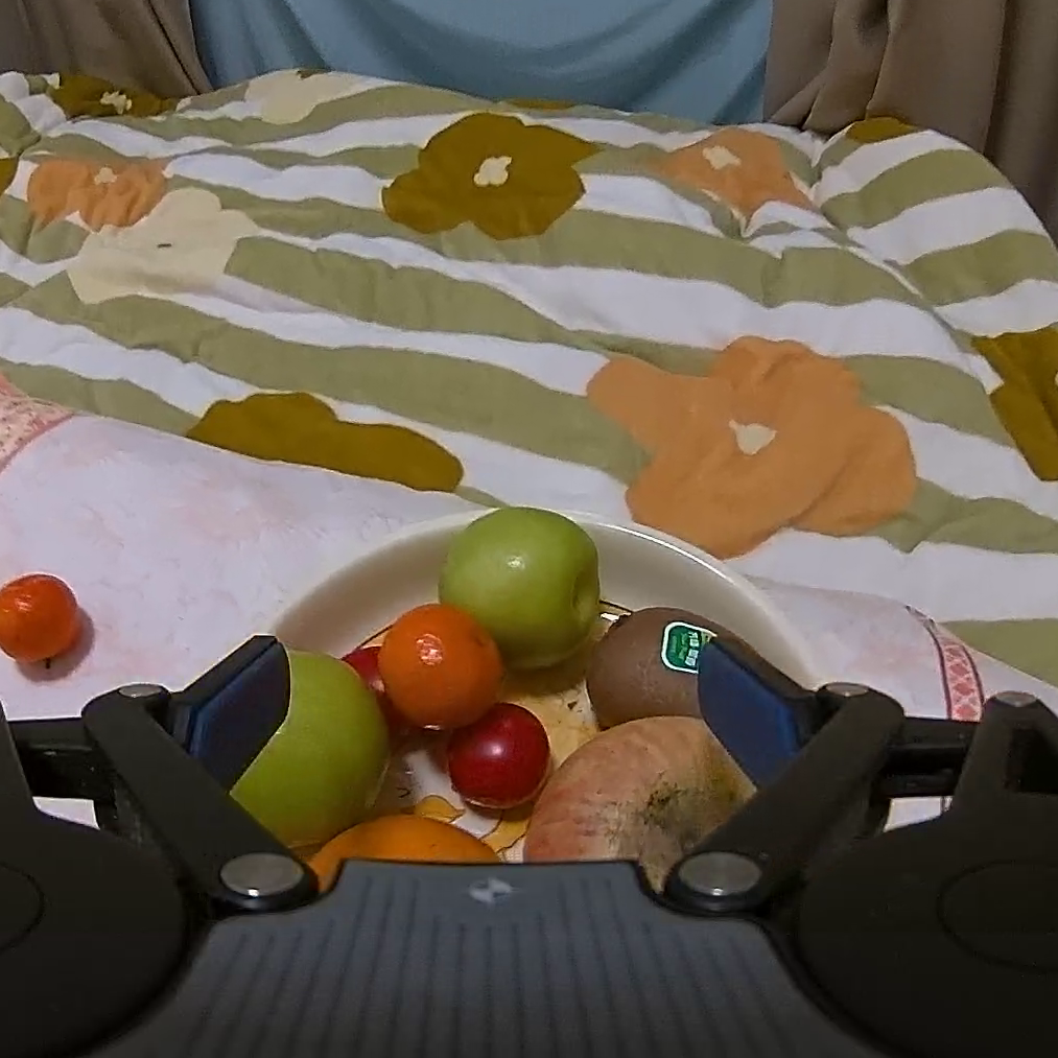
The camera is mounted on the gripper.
**Question:** If the image were wrongly displayed as its mirror image, which way would one look from the small red fruit at pixel 499,754 to find the kiwi at pixel 659,675, right or left?
[A] left [B] right
**Answer:** A

**Question:** If the image were flipped vertically, which would be further left, the mandarin at pixel 440,666 or the kiwi at pixel 659,675?
[A] the mandarin [B] the kiwi
**Answer:** A

**Question:** If someone said the red-yellow apple at pixel 634,793 is to the right of the mandarin at pixel 440,666 in this photo, would they be wrong?
[A] yes [B] no
**Answer:** B

**Question:** If the red-yellow apple at pixel 634,793 rolls and bumps the orange at pixel 402,839, does the orange at pixel 402,839 get pushed left or right as the camera sees it?
[A] left [B] right
**Answer:** A

